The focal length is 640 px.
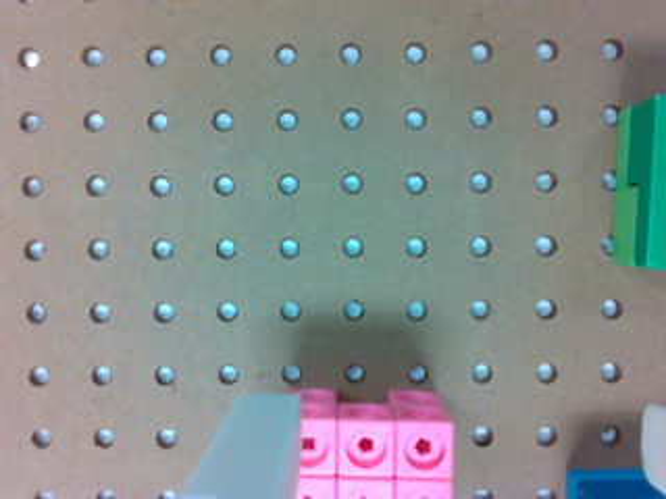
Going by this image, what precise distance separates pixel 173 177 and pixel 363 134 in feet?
0.252

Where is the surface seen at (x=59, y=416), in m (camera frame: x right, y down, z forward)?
(-0.110, 0.068, 0.258)

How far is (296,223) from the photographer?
0.253 metres

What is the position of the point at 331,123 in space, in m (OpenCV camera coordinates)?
(-0.001, -0.049, 0.251)

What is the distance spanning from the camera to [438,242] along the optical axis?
0.827ft

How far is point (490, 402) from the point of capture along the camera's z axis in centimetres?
25.5

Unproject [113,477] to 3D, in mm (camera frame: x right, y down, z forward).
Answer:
(-89, 92, 258)

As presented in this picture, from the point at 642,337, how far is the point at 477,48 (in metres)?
0.131

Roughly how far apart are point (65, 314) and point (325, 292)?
10.4 centimetres

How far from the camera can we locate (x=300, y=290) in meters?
0.254

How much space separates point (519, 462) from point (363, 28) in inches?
7.17

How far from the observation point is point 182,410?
256 mm

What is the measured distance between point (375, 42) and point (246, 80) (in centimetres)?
5.2

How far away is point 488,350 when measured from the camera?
9.99 inches

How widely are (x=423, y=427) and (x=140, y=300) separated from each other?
0.396 feet

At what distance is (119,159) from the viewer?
253mm

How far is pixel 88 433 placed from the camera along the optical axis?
25.8 centimetres

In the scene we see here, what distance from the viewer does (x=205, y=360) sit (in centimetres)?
25.5
